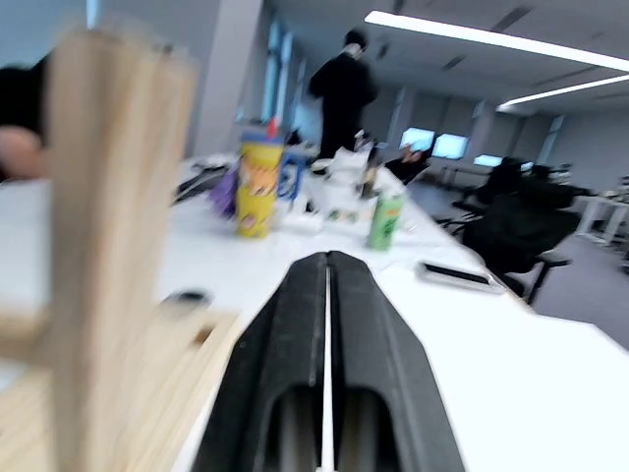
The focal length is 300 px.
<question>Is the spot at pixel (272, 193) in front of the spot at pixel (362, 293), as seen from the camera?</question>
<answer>nope</answer>
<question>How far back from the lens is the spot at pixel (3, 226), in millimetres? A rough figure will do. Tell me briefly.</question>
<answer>It's roughly 503 millimeters from the lens.</answer>
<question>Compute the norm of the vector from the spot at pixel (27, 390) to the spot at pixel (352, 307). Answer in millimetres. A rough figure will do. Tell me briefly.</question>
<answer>My estimate is 273 millimeters.</answer>
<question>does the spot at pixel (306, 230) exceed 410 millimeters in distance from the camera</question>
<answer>yep</answer>
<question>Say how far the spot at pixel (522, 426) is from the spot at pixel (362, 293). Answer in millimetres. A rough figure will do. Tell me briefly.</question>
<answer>Looks like 327 millimeters.</answer>
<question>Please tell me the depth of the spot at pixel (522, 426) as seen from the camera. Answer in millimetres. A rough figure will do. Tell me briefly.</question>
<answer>287 millimeters from the camera.</answer>
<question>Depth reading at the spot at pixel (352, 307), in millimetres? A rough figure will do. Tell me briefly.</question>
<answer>66 millimeters from the camera.</answer>
